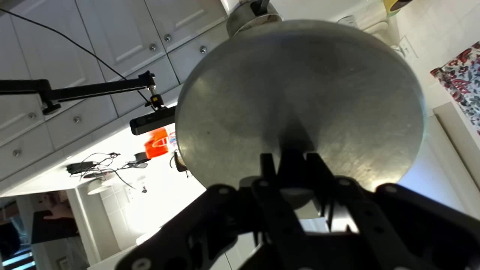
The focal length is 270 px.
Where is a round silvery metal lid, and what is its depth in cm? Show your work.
Position in the image: (304, 87)
Edge pixels: (178, 102), (423, 107)
Span in pixels = √((423 − 178)² + (107 − 102)²) = 245 px
True span ≈ 13.2 cm
Distance from the camera = focal length × true span / span in pixels = 270 × 13.2 / 245 = 14.5 cm
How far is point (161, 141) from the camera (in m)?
1.480
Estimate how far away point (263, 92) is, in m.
0.148
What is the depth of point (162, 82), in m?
1.187
